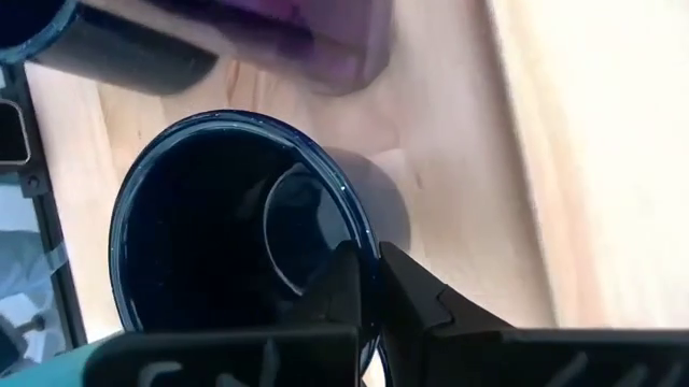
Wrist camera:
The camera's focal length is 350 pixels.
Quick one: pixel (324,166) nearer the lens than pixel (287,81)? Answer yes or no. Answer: yes
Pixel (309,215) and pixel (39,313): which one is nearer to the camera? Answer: pixel (309,215)
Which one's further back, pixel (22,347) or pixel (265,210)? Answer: pixel (22,347)
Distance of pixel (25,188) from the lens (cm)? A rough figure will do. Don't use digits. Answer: twenty-four centimetres
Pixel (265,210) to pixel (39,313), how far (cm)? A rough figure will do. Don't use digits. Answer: twenty-two centimetres
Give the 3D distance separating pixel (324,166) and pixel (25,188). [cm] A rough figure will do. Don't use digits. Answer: twenty-six centimetres
